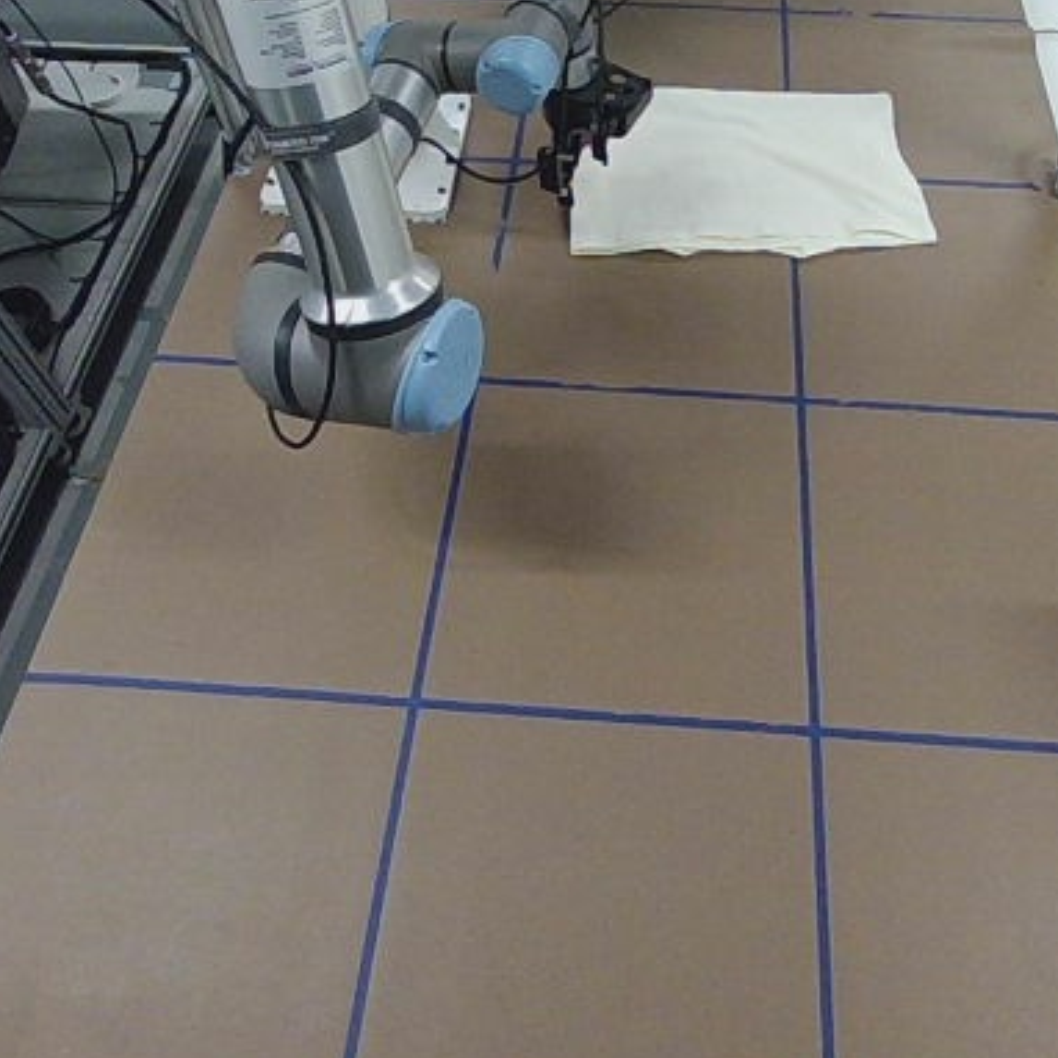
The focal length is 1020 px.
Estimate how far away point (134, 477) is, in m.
1.17
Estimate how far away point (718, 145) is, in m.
1.49
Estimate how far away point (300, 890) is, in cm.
92.1
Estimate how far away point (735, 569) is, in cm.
110.7
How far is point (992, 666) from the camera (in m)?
1.05
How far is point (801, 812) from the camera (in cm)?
96.1
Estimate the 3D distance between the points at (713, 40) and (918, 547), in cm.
93.2
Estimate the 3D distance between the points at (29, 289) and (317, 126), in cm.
189.3
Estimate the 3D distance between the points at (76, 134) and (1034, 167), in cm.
230.4
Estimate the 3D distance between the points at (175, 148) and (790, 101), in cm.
172.1
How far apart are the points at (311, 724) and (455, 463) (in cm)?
32.7
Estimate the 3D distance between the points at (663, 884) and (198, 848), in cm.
42.9
